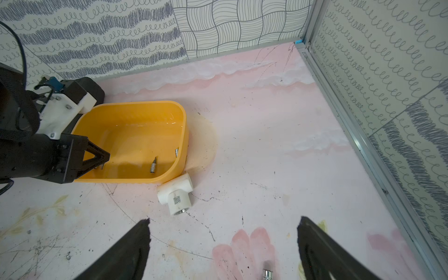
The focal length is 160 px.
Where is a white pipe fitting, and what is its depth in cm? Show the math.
Location: (173, 190)
Edge pixels: (161, 203), (192, 189)
Apparent span = sqrt((192 - 161)^2 + (203 - 189)^2) = 34 px
True span ≈ 5.9 cm
Depth = focal length * true span / apparent span = 160 * 5.9 / 34 = 27.8 cm
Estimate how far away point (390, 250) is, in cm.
24.2
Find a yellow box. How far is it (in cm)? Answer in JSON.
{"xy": [140, 131], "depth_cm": 38.5}
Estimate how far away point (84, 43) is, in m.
0.44
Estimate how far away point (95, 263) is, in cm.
6.4
